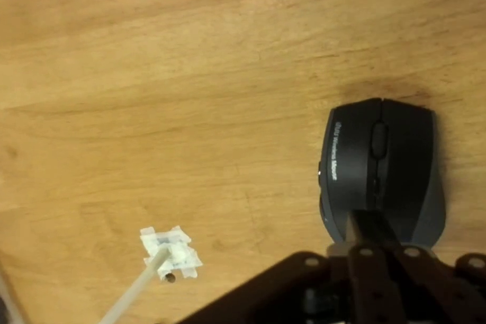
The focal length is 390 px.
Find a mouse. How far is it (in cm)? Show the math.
Pixel: (379, 175)
Opposite edges: (319, 168), (440, 174)
Apparent span = √((440 − 319)² + (174 − 168)²) = 121 px
Physical span ≈ 6.4 cm
Depth = focal length × physical span / apparent span = 390 × 6.4 / 121 = 20.6 cm
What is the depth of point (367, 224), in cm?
15.3
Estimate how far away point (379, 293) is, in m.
0.098
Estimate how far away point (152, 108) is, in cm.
25.4
